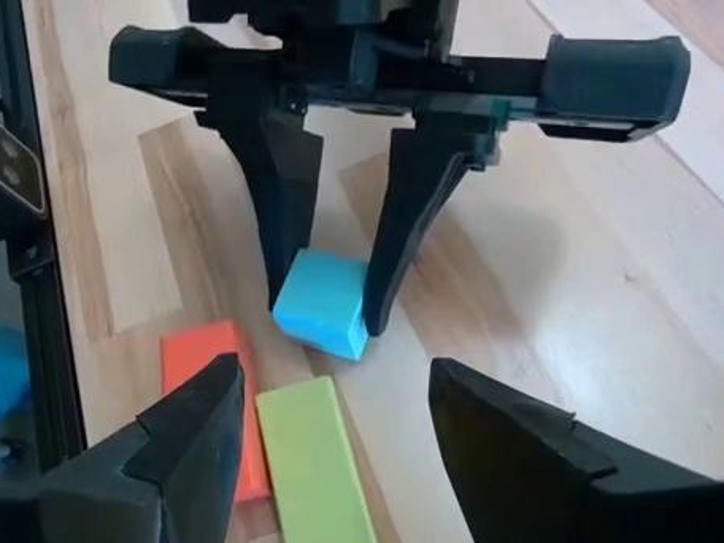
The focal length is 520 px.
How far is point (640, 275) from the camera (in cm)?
19.8
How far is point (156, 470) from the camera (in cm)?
6.1
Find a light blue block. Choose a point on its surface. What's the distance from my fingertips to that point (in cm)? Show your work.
Where the fingertips would meet: at (341, 376), depth ≈ 10.9 cm
Light blue block: at (318, 308), depth ≈ 18.6 cm
Ahead = object depth - fingertip depth = 18.6 - 10.9 = 7.7 cm
Right of the fingertips ≈ -0.1 cm
Down from the fingertips ≈ -1.1 cm
Distance = √(ahead² + right² + down²) = √(7.7² + (-0.1)² + (-1.1)²) = 7.8 cm
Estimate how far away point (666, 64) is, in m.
0.123
